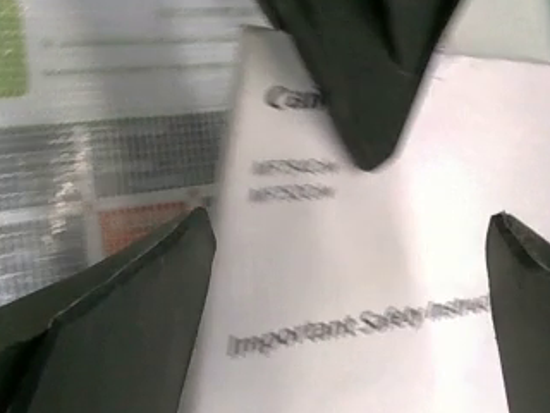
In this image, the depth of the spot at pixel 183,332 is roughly 13.5 centimetres.
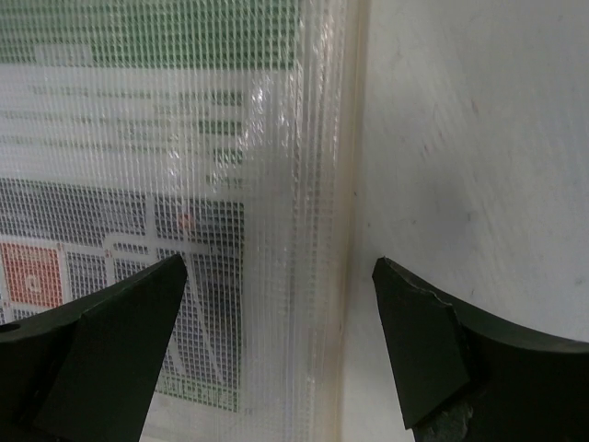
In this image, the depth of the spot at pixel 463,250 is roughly 13.9 centimetres.
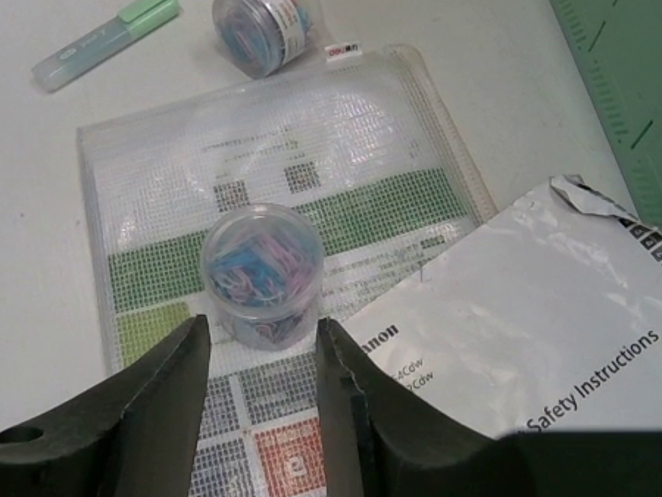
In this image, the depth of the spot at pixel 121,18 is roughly 41.0 centimetres.
